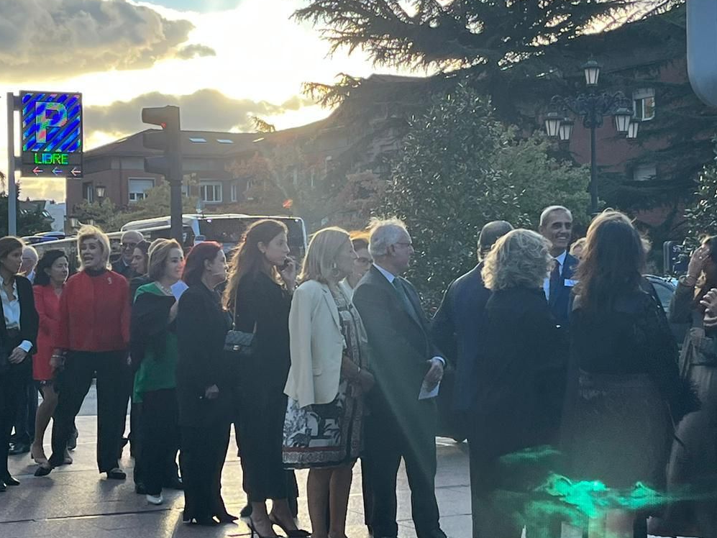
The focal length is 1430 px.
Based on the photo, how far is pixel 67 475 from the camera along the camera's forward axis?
38.2 feet

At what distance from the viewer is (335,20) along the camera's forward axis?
117ft

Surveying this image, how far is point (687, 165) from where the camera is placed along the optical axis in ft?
136

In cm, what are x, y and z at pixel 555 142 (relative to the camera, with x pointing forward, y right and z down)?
(3676, 508, -326)

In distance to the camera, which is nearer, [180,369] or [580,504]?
[580,504]

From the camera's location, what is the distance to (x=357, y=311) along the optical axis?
7944 mm

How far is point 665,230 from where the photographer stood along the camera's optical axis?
4115cm

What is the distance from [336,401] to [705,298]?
2042mm

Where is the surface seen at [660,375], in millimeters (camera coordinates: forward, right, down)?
(6103, 1299, 456)

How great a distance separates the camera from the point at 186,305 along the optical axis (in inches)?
362

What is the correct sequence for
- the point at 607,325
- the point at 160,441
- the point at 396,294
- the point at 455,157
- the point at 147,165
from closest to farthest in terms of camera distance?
the point at 607,325 < the point at 396,294 < the point at 160,441 < the point at 147,165 < the point at 455,157

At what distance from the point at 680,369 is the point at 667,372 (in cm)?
165

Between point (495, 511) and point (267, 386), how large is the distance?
190 cm

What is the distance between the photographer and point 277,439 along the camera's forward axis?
8.42m

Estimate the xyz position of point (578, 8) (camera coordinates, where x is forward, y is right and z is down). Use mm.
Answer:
(38531, 5944, -7039)

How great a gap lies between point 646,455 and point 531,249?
1.26 metres

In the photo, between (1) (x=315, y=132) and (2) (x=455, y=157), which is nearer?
(2) (x=455, y=157)

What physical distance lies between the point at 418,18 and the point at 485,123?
625 inches

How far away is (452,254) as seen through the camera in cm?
1905

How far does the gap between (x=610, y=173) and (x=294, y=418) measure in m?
35.8

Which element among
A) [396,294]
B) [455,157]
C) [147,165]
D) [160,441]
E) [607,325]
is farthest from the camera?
[455,157]

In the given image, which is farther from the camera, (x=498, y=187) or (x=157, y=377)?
(x=498, y=187)

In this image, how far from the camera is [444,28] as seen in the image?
37.6 meters
